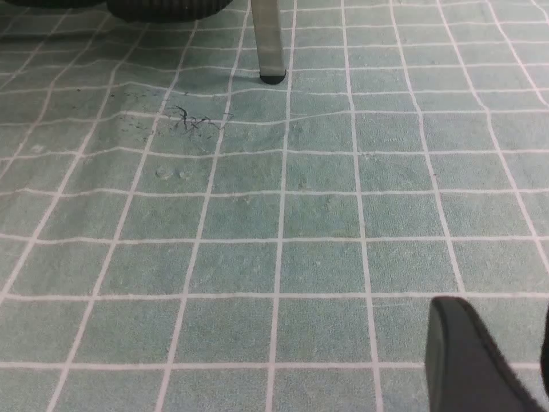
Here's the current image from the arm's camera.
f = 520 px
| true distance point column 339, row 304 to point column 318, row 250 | 38 millimetres |
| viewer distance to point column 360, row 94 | 402 millimetres |
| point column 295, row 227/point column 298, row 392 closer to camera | point column 298, row 392 |
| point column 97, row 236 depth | 307 millimetres |
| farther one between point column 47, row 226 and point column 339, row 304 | point column 47, row 226 |
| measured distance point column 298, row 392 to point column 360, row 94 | 248 millimetres |
